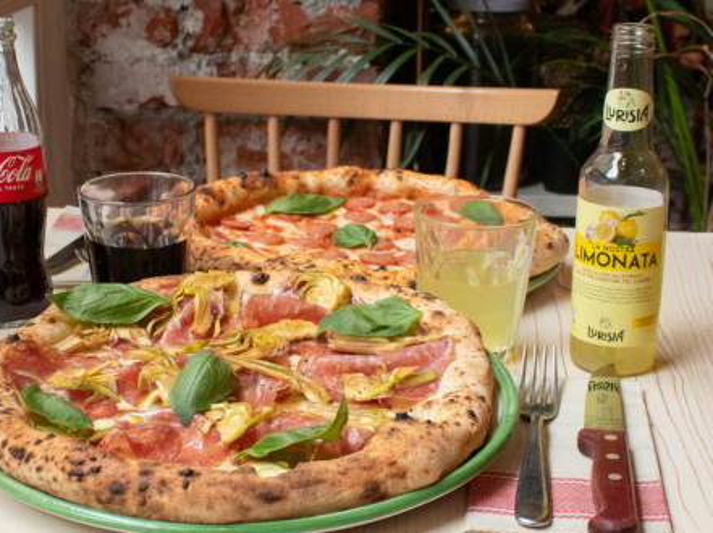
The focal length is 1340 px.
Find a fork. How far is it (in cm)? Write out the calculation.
Pixel: (535, 449)
Edge pixels: (532, 527), (535, 346)
Span in the image = √((535 - 532)² + (527 - 346)²) = 181 px
Actual span ≈ 10.1 cm
Distance from the camera = focal length × actual span / span in the image = 1340 × 10.1 / 181 = 74.8 cm
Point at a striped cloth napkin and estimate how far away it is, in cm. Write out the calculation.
Pixel: (571, 477)
Edge pixels: (468, 506), (655, 454)
Span in the image = √((655 - 468)² + (506 - 454)²) = 194 px
Actual span ≈ 10.9 cm
Distance from the camera = focal length × actual span / span in the image = 1340 × 10.9 / 194 = 75.3 cm
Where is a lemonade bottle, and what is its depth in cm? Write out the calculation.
Pixel: (621, 223)
Edge pixels: (618, 372), (634, 23)
Span in the image = √((634 - 618)² + (372 - 23)²) = 349 px
Actual span ≈ 22.6 cm
Distance from the camera = focal length × actual span / span in the image = 1340 × 22.6 / 349 = 86.8 cm
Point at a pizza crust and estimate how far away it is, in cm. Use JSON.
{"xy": [243, 490], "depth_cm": 68.1}
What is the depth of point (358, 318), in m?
0.855
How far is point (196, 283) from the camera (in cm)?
91.8
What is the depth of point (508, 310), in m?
0.927
